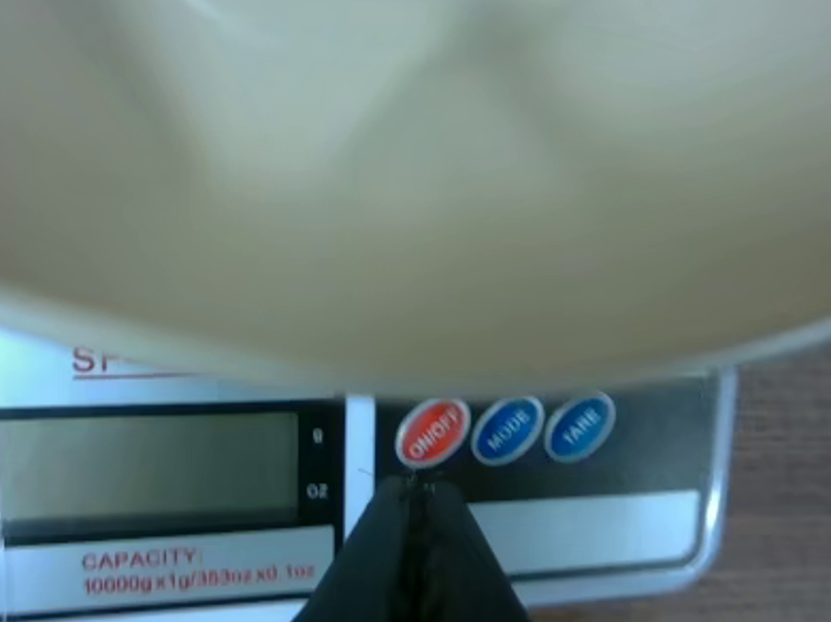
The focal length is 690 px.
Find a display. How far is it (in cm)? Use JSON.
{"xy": [131, 465], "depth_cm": 11.8}
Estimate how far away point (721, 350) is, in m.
0.044
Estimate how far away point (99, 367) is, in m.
0.114
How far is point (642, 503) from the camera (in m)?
0.137
